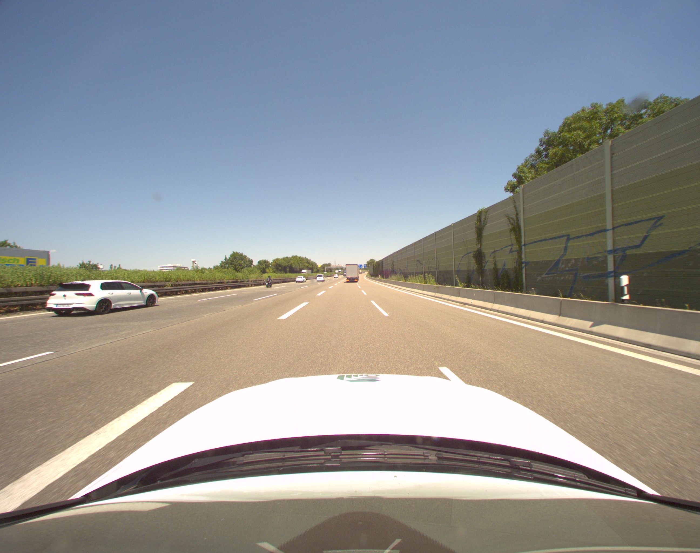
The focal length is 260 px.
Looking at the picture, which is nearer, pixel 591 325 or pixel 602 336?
pixel 602 336

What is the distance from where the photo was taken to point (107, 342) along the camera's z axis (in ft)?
20.4

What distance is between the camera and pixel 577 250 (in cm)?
945

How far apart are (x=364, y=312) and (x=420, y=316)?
238cm

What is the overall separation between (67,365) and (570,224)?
14.4 metres

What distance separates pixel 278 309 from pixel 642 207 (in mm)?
13213

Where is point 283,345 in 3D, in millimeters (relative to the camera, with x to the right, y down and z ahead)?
(-1618, 1578, 5918)

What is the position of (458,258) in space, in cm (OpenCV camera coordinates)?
(769, -124, 1948)

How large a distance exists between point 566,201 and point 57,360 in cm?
1502

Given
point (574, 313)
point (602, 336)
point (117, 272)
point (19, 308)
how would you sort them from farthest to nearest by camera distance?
point (117, 272) > point (19, 308) > point (574, 313) > point (602, 336)

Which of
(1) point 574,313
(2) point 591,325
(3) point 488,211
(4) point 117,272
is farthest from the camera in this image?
(4) point 117,272

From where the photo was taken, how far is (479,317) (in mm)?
9187

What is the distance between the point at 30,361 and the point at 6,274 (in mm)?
11653

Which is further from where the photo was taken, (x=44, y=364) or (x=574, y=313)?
(x=574, y=313)

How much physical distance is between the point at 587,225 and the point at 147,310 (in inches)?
724

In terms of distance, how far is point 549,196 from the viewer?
10.6m

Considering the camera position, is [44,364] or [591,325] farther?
[591,325]

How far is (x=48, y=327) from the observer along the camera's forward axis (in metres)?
8.24

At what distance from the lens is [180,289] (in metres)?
22.4

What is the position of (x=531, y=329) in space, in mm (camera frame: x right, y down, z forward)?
(4913, 1482, 7271)

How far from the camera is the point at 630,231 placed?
7.66m

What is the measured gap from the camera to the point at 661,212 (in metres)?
6.89

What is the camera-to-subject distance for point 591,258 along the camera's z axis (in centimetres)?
890
